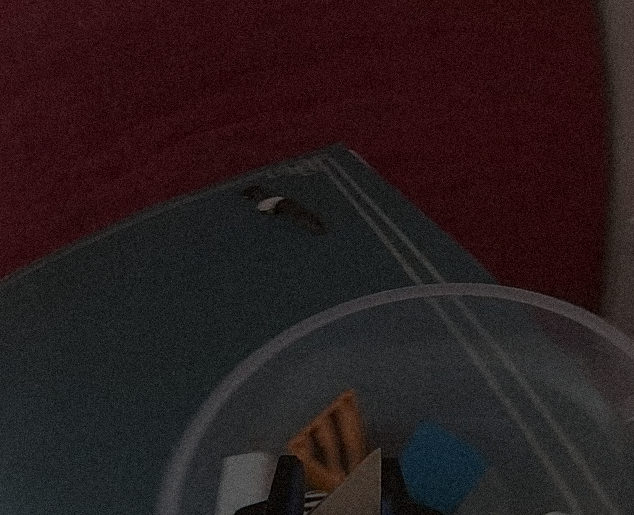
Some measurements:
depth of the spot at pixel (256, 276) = 0.369 metres
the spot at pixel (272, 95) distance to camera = 0.608 metres
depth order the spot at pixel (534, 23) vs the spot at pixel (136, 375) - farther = the spot at pixel (534, 23)
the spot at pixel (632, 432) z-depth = 0.154 metres
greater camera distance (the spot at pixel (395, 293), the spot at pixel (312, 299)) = the spot at pixel (312, 299)
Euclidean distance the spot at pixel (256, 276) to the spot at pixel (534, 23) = 0.609 metres
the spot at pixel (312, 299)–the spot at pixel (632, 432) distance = 0.225 metres
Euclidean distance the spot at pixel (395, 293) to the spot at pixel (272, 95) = 0.459 metres
